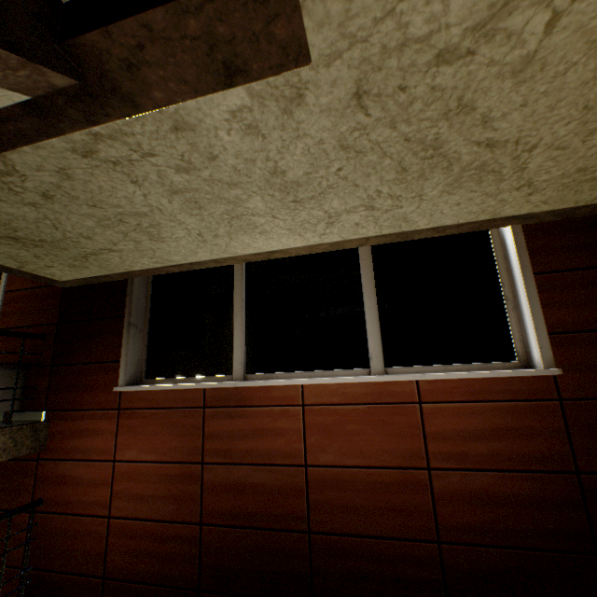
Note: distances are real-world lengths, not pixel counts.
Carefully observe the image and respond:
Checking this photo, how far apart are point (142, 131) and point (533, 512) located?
3.47 m

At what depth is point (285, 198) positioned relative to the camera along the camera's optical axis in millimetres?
2035

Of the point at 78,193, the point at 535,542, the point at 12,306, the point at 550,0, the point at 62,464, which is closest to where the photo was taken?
the point at 550,0

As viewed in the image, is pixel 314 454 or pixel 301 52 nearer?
pixel 301 52

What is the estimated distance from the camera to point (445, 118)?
1.44m

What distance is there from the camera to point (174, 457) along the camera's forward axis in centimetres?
290

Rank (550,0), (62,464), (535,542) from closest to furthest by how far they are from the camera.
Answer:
(550,0) → (535,542) → (62,464)

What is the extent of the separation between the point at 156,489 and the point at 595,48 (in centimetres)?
414

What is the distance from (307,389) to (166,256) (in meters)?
1.86

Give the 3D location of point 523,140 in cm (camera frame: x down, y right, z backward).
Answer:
(-85, 121, -161)

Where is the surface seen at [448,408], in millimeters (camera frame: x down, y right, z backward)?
(894, 1221, -2434)

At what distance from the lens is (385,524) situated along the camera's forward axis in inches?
93.0

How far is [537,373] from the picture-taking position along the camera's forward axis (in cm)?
225

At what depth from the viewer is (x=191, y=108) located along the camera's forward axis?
1.32 m

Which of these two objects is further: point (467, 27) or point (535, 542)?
point (535, 542)

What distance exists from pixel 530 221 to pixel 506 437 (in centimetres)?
178

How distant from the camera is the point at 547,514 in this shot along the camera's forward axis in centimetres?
214

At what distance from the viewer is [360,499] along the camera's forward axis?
8.01 feet

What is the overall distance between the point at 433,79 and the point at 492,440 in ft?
8.09

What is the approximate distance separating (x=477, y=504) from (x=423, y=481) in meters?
0.38

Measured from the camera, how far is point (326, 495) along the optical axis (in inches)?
98.7

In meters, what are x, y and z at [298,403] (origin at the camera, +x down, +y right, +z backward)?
(0.96, 0.00, -2.73)

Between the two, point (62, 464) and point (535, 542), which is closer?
point (535, 542)
